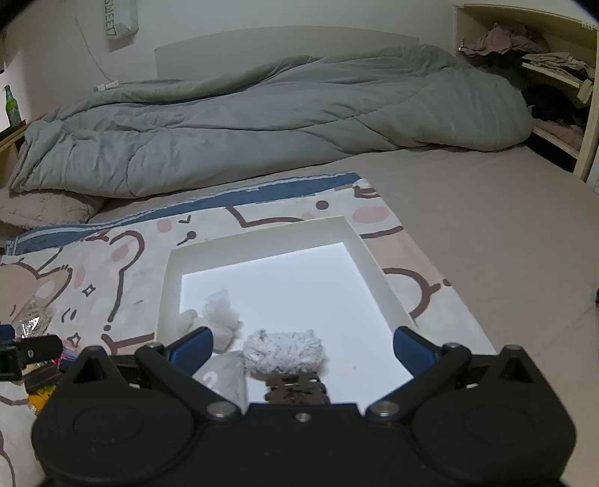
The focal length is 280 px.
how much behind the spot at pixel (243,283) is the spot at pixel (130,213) 0.206m
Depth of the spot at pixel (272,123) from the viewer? 0.649m
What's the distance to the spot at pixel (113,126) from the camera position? 0.610m
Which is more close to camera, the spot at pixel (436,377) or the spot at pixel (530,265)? The spot at pixel (436,377)
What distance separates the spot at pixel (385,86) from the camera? 0.740m
